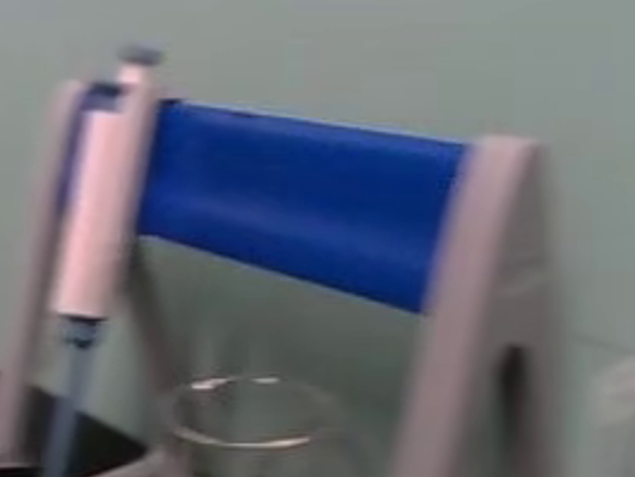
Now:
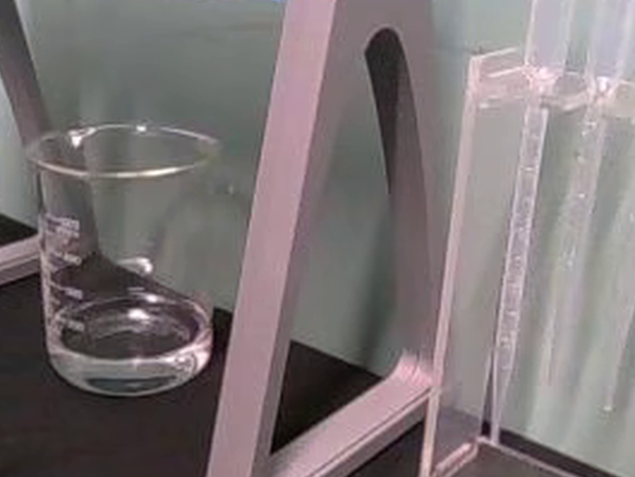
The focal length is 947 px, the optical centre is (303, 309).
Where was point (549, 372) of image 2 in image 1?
out of view
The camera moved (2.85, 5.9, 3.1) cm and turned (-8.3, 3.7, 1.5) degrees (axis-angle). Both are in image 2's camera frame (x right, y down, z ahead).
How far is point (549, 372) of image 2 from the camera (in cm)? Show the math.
Match in image 1: out of view, so can't triangulate
Estimated depth ≈ 43.4 cm
